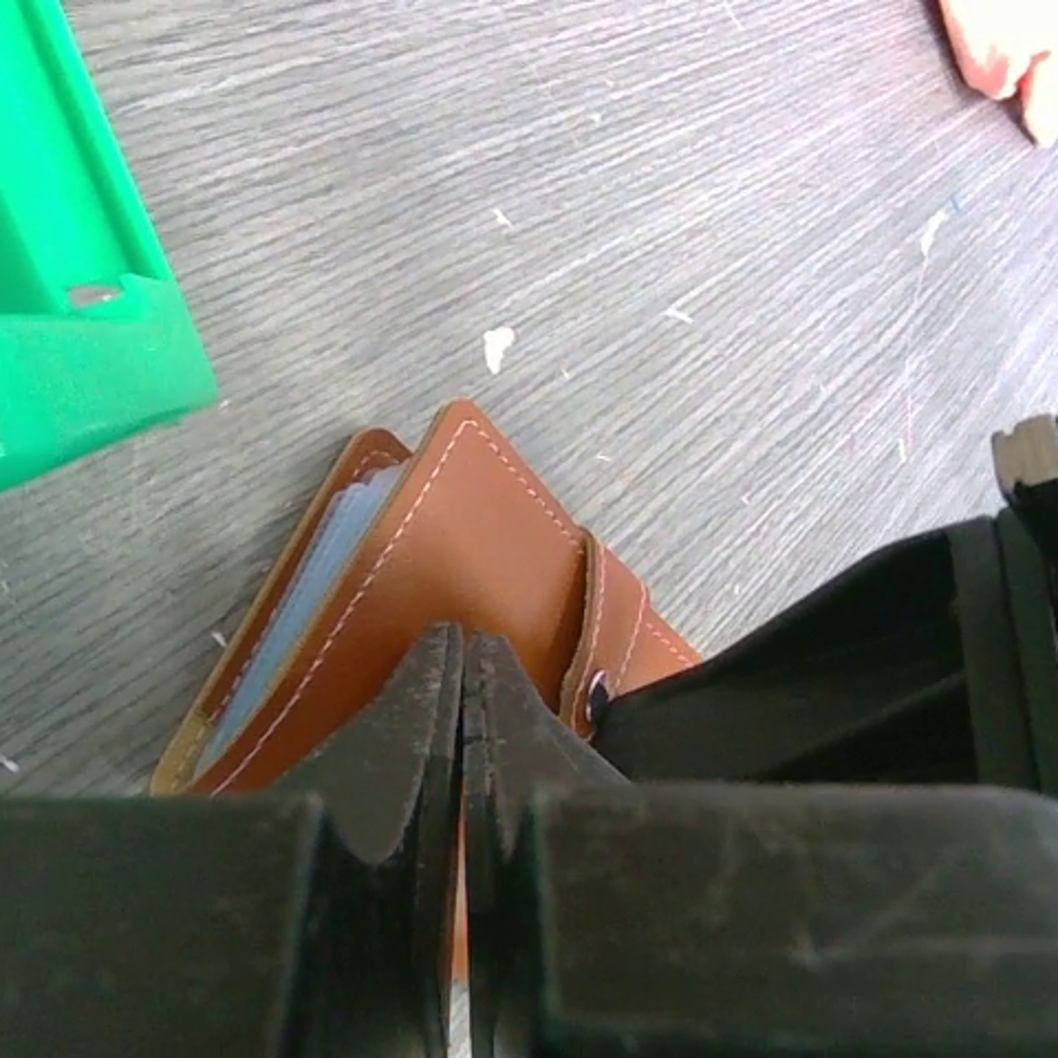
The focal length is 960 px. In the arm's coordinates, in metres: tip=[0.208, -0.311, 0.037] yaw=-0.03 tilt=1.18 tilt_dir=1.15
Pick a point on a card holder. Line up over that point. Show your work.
Card holder: pixel (470, 552)
Spot straight below the gripper: (457, 649)
Offset right in the image ≈ 0.004 m
Offset up in the image ≈ 0.016 m
Image right, in the arm's axes = (cos(yaw), sin(yaw)) = (cos(-0.03), sin(-0.03)) = (1.000, -0.030)
Image up, in the arm's axes = (-sin(yaw), cos(yaw)) = (0.030, 1.000)
Move = offset right × image right + offset up × image up = 0.004 × (1.000, -0.030) + 0.016 × (0.030, 1.000) = (0.004, 0.016) m
Target = tip + move = (0.208, -0.311) + (0.004, 0.016) = (0.212, -0.295) m
Distance to move = √(0.004² + 0.016²) = 0.016 m
Lined up already (within 0.02 m)? 0.016 < 0.02, so yes
